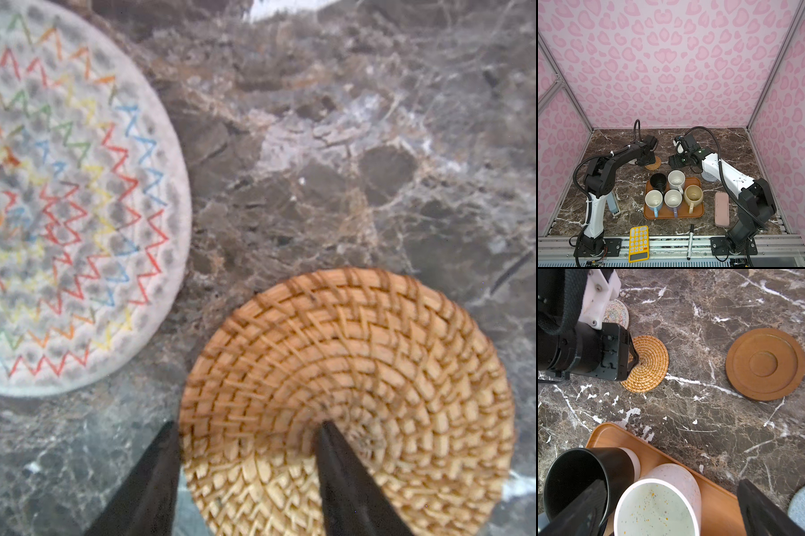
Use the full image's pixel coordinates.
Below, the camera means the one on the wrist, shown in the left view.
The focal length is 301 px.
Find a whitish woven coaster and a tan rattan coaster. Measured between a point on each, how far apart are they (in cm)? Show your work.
Whitish woven coaster: at (9, 194), depth ≈ 8.6 cm
Tan rattan coaster: at (363, 371), depth ≈ 9.1 cm
Offset across the image ≈ 11.4 cm
Depth offset = 9.1 - 8.6 = 0.5 cm
Straight-line distance = sqrt(offset across the image^2 + depth offset^2) = sqrt(11.4^2 + 0.5^2) = 11.4 cm
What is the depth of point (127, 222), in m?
0.086
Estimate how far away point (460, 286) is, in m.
0.093
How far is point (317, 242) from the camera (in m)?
0.092
